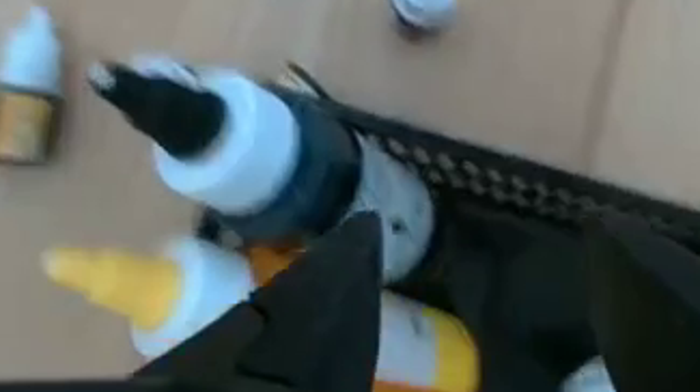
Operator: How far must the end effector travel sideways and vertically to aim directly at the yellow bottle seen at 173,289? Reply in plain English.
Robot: Slide 2.2 inches to the left and 0.8 inches down.
